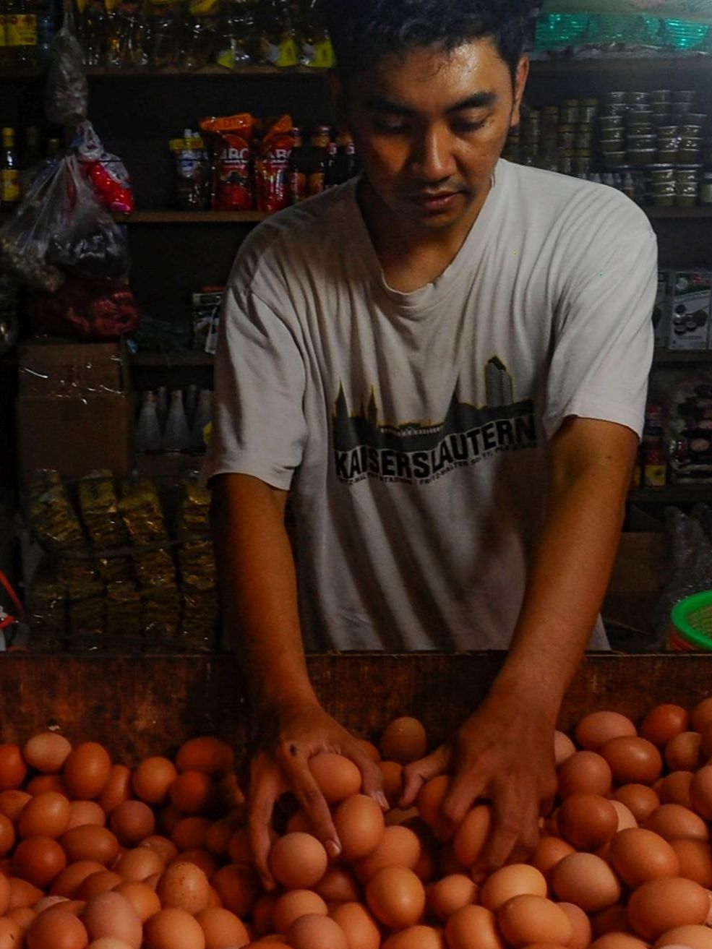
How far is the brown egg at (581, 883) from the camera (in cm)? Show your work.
Edges: (550, 883), (619, 883)
True span ≈ 7.7 cm
Apparent span = 619 − 550 = 69 px
Focal length ≈ 1230 px
Depth = focal length × true span / apparent span = 1230 × 7.7 / 69 = 137.3 cm
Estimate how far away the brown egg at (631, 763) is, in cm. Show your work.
Edges: (603, 757), (661, 757)
True span ≈ 7.5 cm
Apparent span = 661 − 603 = 58 px
Depth = focal length × true span / apparent span = 1230 × 7.5 / 58 = 159.1 cm
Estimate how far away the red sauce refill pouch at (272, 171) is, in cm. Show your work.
Edges: (279, 118), (266, 215)
True span ≈ 31.1 cm
Apparent span = √((279 − 266)² + (215 − 118)²) = 98 px
Depth = focal length × true span / apparent span = 1230 × 31.1 / 98 = 390.3 cm
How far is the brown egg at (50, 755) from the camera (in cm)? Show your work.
Edges: (23, 751), (71, 751)
True span ≈ 6.2 cm
Apparent span = 71 − 23 = 48 px
Depth = focal length × true span / apparent span = 1230 × 6.2 / 48 = 158.9 cm
